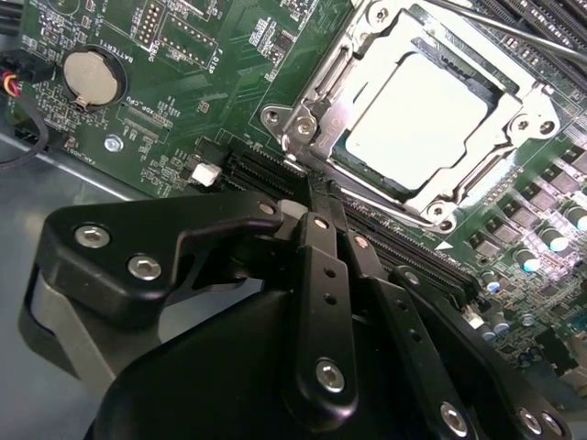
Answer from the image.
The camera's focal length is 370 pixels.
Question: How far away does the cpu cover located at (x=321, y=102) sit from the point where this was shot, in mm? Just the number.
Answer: 137

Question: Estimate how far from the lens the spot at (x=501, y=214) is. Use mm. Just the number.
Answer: 165

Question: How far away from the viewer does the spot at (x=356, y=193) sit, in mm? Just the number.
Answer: 161

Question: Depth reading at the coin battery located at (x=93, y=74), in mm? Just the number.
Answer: 135

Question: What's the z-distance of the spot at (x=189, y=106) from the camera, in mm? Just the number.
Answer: 146

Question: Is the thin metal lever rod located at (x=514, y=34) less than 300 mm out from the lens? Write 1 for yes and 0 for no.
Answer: 1

